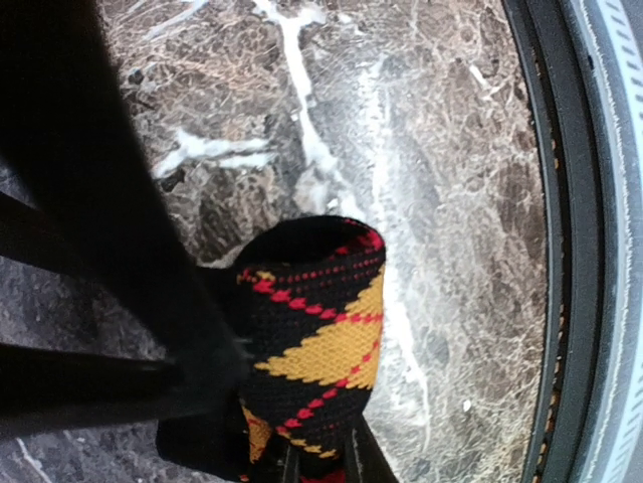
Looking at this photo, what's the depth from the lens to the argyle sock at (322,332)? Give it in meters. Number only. 0.065
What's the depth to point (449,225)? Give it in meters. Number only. 0.116
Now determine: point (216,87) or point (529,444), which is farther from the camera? point (529,444)
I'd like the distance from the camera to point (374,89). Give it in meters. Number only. 0.110
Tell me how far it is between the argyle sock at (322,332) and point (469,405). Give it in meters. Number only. 0.098
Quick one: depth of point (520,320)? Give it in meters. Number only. 0.123
